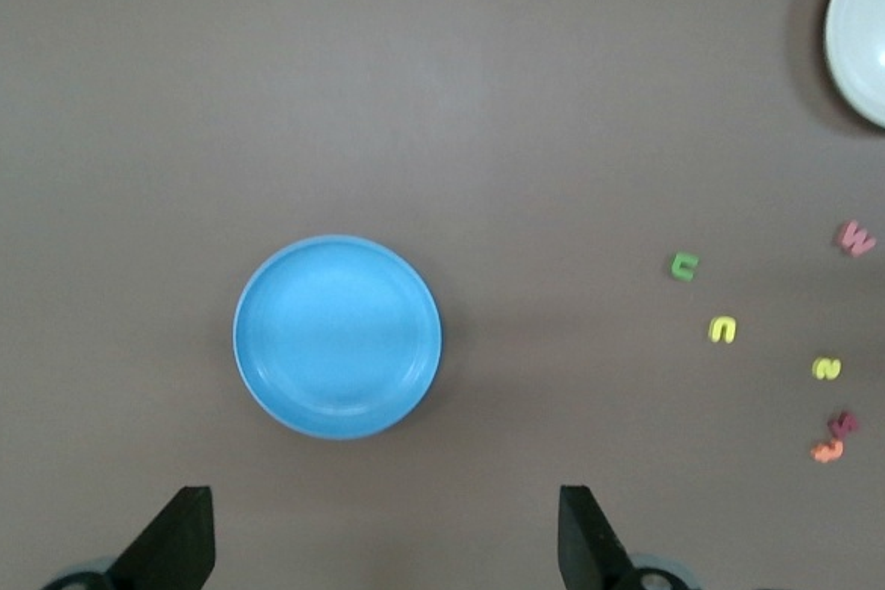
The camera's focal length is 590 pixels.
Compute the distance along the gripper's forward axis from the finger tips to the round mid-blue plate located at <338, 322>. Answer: approximately 41.0 centimeters
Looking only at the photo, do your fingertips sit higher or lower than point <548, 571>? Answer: higher
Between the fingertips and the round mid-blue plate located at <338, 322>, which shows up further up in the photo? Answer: the round mid-blue plate located at <338, 322>
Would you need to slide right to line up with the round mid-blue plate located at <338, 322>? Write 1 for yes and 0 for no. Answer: 0
